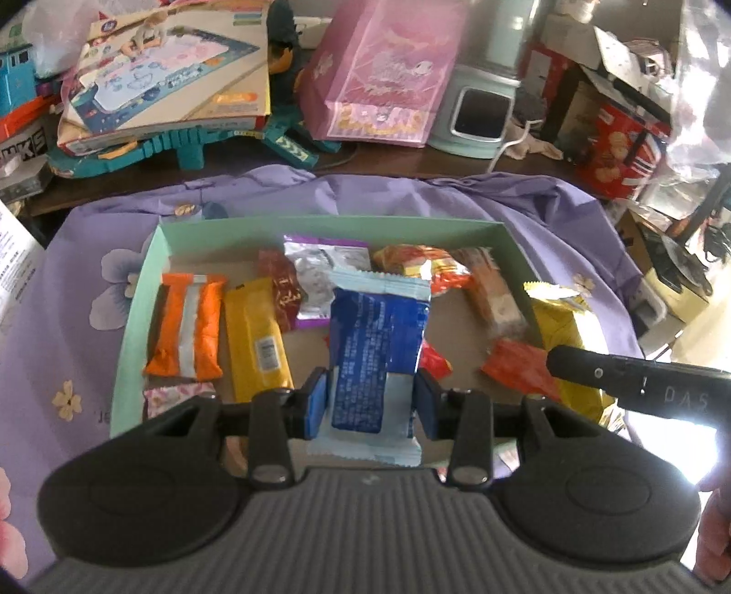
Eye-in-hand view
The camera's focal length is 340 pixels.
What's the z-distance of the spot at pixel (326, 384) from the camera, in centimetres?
about 14.2 cm

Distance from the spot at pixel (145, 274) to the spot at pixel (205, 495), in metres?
about 0.266 m

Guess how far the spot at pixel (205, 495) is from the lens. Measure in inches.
about 1.9 in

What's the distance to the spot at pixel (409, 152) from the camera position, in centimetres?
about 54.6 cm

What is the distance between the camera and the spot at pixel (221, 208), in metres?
about 0.382 m

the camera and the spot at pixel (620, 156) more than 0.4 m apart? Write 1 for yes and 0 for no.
1

